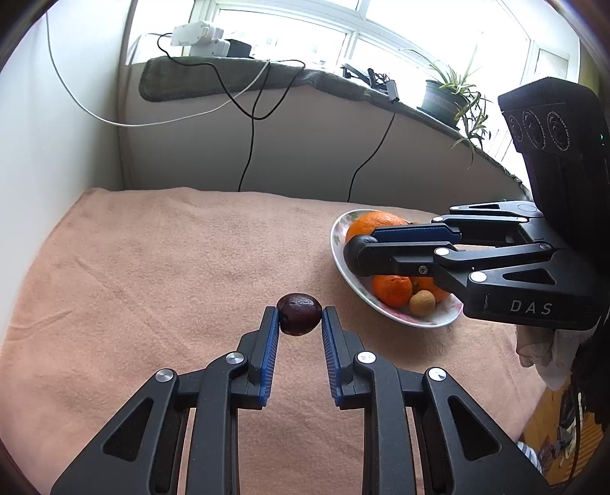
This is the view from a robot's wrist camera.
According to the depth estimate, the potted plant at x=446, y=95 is 42.5 cm from the camera.
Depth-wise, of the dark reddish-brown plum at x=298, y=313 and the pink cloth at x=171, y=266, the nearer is the dark reddish-brown plum.
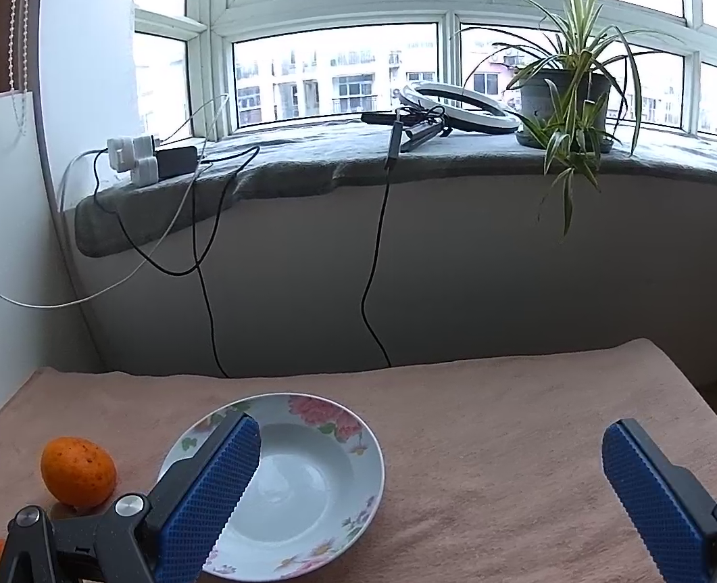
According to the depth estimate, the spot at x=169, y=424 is 37.3 cm from the camera.
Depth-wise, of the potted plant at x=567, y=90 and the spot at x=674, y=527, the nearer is the spot at x=674, y=527.
